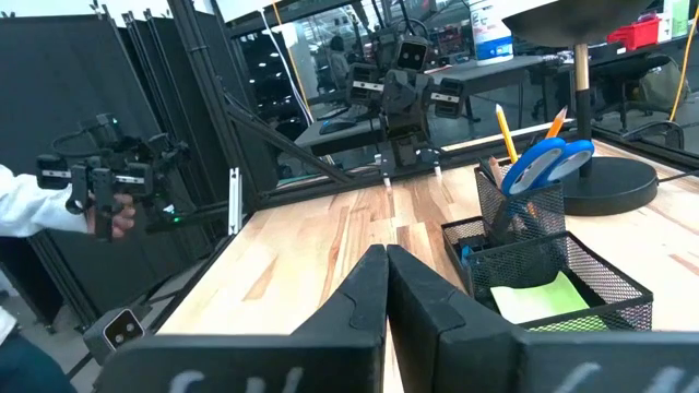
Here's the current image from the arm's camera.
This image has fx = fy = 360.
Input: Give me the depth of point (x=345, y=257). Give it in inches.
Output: about 19.8 in
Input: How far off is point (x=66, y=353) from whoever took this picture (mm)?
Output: about 1962 mm
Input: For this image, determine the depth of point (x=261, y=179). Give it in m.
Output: about 0.830 m
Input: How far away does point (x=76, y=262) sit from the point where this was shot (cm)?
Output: about 195.7 cm
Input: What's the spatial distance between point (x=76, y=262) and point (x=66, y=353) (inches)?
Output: about 20.1 in
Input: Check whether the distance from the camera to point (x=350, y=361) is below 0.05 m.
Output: yes
